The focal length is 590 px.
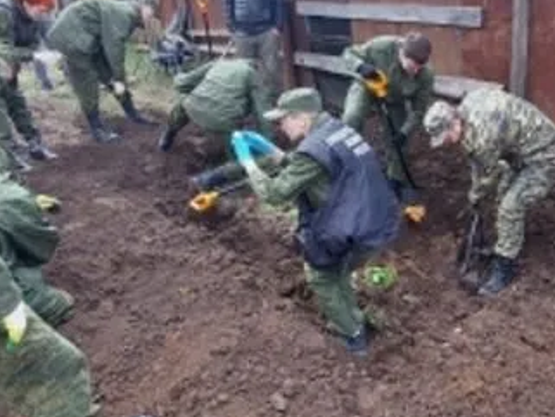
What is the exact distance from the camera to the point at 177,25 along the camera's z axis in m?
9.49

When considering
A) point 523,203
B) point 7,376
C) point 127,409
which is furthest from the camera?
point 523,203

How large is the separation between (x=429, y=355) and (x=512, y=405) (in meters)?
0.56

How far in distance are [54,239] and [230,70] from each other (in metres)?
2.48

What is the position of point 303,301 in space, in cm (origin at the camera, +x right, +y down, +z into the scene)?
(17, 57, 368)

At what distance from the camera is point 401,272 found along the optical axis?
399 cm

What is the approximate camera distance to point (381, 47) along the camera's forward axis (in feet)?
14.8

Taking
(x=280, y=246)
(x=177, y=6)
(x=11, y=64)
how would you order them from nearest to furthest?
1. (x=280, y=246)
2. (x=11, y=64)
3. (x=177, y=6)

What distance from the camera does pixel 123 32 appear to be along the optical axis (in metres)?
6.25

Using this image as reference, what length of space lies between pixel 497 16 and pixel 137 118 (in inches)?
170

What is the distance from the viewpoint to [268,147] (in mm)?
3832

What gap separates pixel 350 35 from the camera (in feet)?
20.1

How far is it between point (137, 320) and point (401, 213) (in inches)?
87.3

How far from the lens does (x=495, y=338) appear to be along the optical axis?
10.4 ft

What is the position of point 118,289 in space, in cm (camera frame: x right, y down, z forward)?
(-96, 49, 382)

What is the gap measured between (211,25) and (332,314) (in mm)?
7066

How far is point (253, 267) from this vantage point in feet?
13.3

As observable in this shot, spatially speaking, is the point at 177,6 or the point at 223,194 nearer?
the point at 223,194

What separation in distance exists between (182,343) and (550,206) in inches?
110

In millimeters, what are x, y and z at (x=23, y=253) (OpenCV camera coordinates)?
(-1240, 215, 3117)

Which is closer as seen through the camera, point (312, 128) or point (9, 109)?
point (312, 128)

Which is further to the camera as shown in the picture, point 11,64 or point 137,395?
point 11,64

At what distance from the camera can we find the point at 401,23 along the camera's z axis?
213 inches
